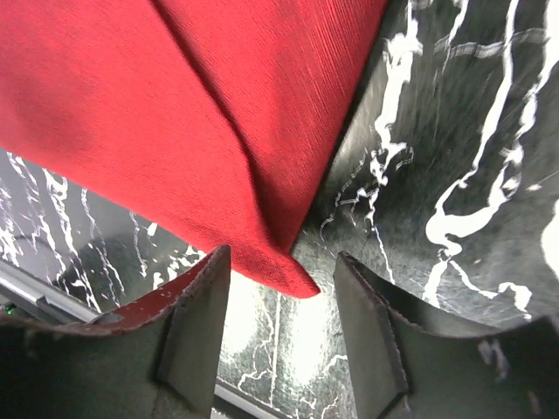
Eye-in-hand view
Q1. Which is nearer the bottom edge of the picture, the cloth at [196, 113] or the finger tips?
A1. The finger tips

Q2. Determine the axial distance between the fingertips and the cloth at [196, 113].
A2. About 5.7 centimetres

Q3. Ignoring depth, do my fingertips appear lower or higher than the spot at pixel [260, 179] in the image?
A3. Lower

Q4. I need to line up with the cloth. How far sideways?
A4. Left 3.8 centimetres

